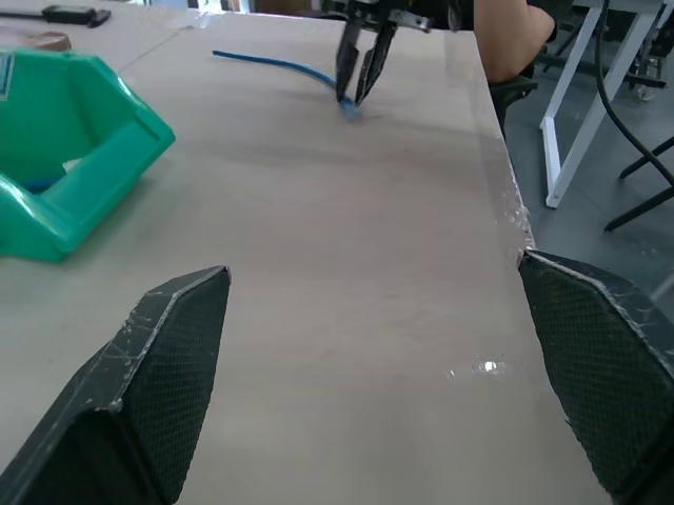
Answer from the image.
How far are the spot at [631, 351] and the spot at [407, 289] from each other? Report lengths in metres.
0.152 m
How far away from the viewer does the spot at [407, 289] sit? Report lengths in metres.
0.215 m
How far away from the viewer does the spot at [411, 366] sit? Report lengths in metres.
0.181 m
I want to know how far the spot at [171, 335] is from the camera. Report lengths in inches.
2.7 in
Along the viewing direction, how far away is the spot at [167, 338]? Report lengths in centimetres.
6.7 cm
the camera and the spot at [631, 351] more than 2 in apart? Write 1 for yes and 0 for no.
1
